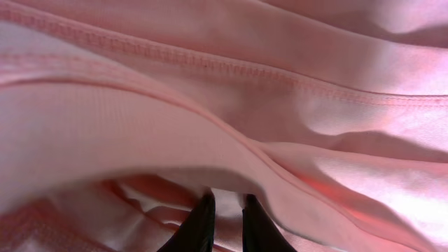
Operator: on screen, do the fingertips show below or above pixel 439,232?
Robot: The fingertips appear above pixel 439,232 in the image.
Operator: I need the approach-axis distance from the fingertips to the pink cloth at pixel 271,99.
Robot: About 2.0 cm, forward only.
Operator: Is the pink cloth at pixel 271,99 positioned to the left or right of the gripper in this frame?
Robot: Right.
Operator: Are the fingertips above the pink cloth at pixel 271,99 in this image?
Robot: No.
